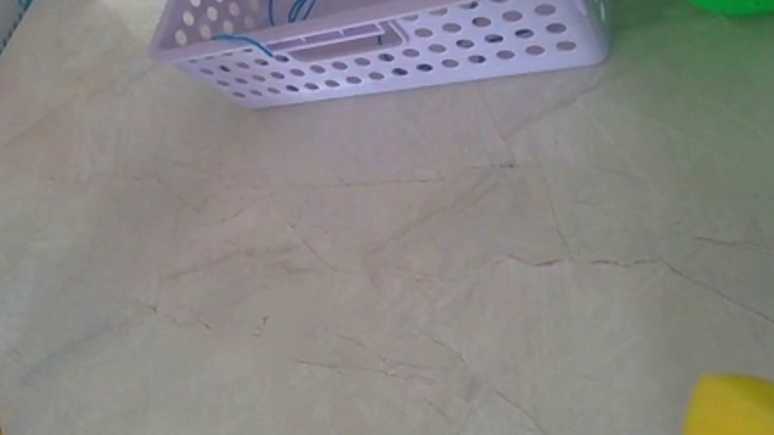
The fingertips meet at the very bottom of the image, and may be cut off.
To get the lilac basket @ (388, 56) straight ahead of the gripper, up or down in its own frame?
Move the gripper down.

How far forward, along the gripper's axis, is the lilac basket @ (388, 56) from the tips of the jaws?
Close to 279 millimetres.

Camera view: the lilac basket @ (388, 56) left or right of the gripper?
The answer is right.

